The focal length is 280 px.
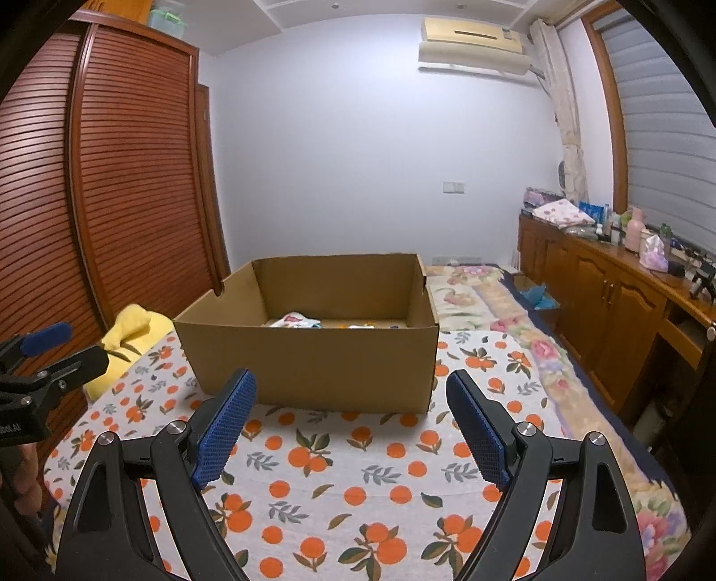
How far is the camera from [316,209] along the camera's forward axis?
6.904ft

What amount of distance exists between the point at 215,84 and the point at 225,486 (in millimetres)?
2755

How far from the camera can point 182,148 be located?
0.973 metres

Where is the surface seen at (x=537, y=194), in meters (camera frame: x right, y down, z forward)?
(1.395, -0.760, 1.611)

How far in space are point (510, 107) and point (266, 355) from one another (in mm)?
2423

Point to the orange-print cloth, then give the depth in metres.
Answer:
(349,473), 0.231 metres

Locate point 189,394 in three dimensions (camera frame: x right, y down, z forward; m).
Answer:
(-0.236, 0.145, 0.339)

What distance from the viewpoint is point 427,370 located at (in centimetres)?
26.3

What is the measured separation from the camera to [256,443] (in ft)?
0.877

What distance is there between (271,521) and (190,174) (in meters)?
1.376

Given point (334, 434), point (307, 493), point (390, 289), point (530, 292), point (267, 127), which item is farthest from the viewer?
point (267, 127)

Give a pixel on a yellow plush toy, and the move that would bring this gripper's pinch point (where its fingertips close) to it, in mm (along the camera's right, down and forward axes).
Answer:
(130, 330), offset (-613, 60, 454)

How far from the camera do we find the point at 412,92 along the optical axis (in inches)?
63.85

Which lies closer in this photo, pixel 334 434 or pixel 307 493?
pixel 307 493

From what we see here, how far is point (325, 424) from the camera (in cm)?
29.4

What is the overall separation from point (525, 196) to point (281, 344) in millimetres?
2286

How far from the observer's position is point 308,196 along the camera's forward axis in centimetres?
206.7

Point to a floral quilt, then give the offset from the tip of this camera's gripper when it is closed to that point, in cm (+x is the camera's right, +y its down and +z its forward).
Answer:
(492,308), offset (59.1, 1.3, 91.2)

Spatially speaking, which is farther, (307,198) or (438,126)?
(307,198)

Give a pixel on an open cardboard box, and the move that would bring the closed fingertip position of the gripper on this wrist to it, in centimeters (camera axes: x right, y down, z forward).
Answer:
[313,362], offset (-3.9, 3.2, 14.6)

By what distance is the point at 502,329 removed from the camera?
0.894 meters
